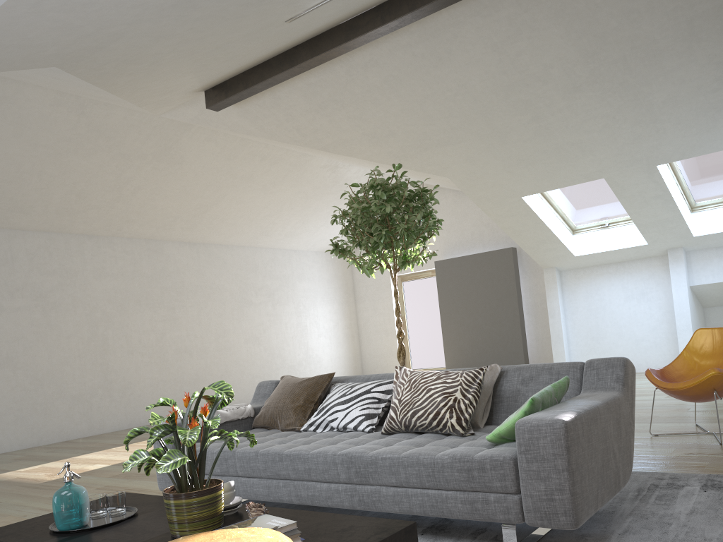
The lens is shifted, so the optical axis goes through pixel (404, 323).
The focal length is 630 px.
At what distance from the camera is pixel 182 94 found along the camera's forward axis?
6.32 metres

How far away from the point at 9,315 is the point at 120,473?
3.83m

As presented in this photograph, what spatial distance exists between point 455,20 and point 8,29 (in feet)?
11.5

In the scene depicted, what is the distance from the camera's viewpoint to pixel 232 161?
8548 mm

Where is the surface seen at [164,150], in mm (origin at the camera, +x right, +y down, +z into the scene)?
(-2966, -2130, 7744)

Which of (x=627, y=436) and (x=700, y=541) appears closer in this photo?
(x=700, y=541)

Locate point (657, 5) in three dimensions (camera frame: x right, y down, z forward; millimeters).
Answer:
(2006, -2522, 4973)

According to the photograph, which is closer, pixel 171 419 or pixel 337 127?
pixel 171 419

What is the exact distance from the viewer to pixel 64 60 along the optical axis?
12.4 ft

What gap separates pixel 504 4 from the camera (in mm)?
5130

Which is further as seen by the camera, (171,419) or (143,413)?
(143,413)

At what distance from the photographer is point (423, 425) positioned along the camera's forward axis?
9.83 feet

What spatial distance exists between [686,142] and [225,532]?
682 centimetres

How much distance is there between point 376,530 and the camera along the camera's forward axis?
6.12 ft

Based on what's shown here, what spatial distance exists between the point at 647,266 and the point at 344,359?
629cm

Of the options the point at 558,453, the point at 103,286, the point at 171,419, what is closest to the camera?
the point at 171,419

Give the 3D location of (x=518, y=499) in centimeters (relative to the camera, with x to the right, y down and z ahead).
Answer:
(43, 66, 235)

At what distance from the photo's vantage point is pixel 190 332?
995cm

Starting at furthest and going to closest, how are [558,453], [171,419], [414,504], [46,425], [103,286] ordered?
[103,286], [46,425], [414,504], [558,453], [171,419]

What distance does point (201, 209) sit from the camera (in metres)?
9.33

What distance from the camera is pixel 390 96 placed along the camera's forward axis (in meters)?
6.36

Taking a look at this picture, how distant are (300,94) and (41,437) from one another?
17.8 feet

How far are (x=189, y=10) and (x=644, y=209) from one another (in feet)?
19.7
